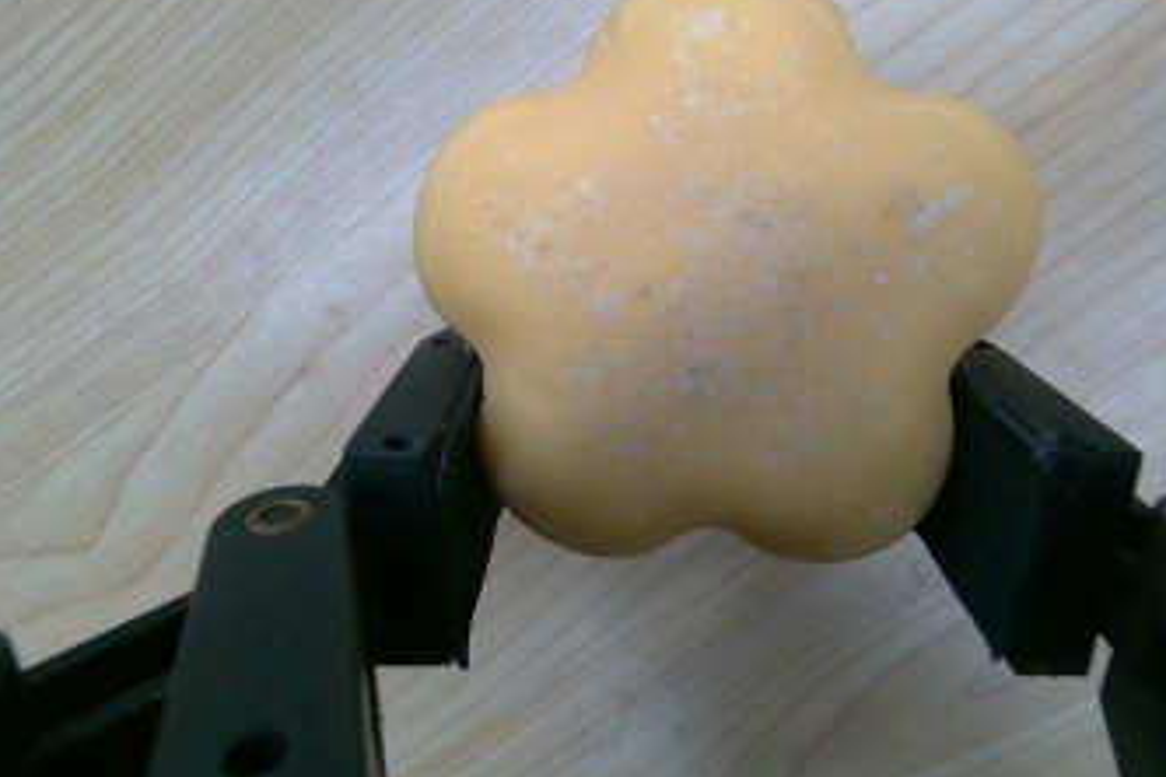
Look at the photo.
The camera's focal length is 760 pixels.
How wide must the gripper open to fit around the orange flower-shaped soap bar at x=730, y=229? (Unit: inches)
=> around 2.1 in
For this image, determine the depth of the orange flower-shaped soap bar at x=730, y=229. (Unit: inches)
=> around 2.4 in
